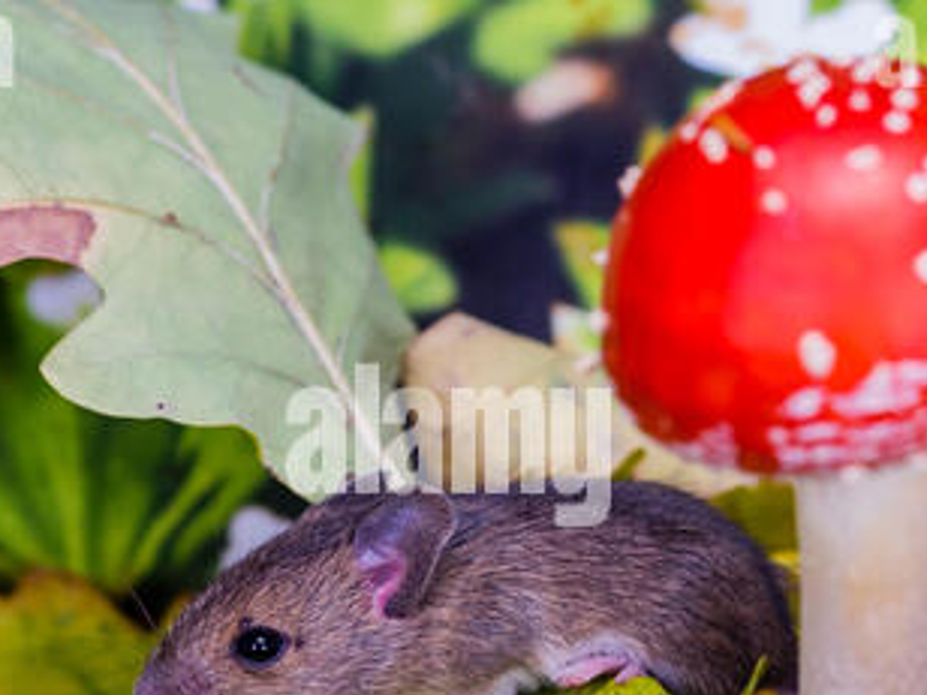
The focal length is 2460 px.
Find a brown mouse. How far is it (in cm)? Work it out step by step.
Pixel: (468, 615)
Edges: (148, 663), (775, 579)
Span in pixels = sqrt((775 - 148)^2 + (663 - 579)^2) = 633 px
Physical span: about 7.9 cm
Distance = focal length * physical span / span in pixels = 2460 * 7.9 / 633 = 30.7 cm
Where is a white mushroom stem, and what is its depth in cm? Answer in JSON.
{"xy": [877, 669], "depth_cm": 26.1}
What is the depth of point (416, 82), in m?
0.38
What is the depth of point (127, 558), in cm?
36.6
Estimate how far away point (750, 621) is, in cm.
30.3
